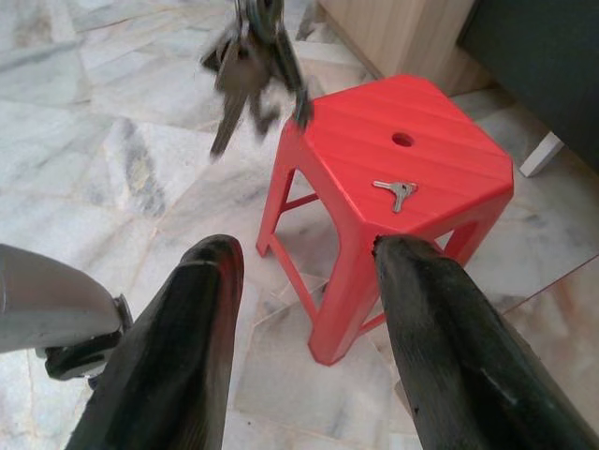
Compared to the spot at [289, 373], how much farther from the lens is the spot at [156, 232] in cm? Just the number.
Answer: 14.7
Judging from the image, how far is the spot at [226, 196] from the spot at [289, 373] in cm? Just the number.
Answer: 45.7
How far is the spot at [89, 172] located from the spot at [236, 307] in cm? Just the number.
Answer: 105.7
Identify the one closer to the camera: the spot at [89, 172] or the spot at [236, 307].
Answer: spot at [236, 307]
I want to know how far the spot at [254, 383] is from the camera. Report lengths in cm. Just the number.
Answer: 74.5
